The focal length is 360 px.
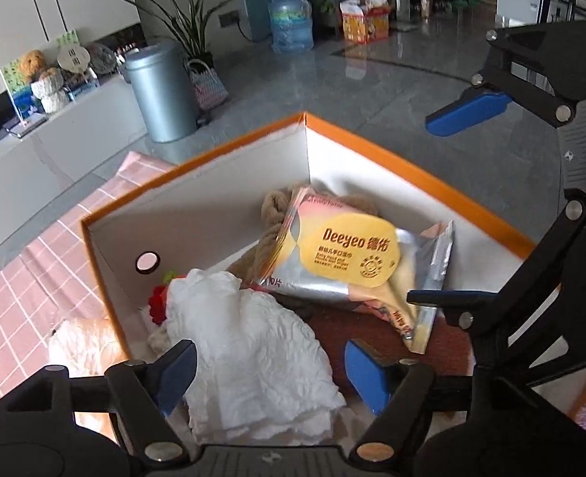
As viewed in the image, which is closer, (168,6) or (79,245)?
(79,245)

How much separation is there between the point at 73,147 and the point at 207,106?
25.46 inches

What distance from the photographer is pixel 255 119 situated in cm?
149.0

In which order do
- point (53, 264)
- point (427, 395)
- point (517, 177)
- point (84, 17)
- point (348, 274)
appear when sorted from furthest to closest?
point (84, 17)
point (517, 177)
point (53, 264)
point (348, 274)
point (427, 395)

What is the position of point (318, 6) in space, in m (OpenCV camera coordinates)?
(0.199, -1.647, 2.163)

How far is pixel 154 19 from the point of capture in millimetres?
1508

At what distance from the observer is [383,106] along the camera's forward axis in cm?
149.0

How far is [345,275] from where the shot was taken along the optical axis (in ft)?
0.693

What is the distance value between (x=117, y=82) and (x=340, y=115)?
3.134ft

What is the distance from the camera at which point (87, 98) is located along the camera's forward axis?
1208 millimetres

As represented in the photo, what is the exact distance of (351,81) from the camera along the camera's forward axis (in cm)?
171.3

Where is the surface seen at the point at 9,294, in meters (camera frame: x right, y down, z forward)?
(-0.338, 0.061, 0.328)

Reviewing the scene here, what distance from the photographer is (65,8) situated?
1.123 meters

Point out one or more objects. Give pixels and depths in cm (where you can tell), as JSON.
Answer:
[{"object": "crumpled white diaper", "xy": [255, 354]}, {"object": "grey bin", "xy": [163, 88], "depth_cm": 127.4}, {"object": "orange-rimmed white box", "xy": [409, 165]}, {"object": "brown plush toy", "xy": [274, 214]}, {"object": "pink checked cloth", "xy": [4, 286], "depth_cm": 33.8}]

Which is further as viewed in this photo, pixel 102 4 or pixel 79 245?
pixel 102 4

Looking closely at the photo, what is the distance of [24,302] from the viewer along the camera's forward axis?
0.316 meters

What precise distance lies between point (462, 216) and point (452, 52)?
8.246 feet

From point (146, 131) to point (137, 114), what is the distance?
0.099 m
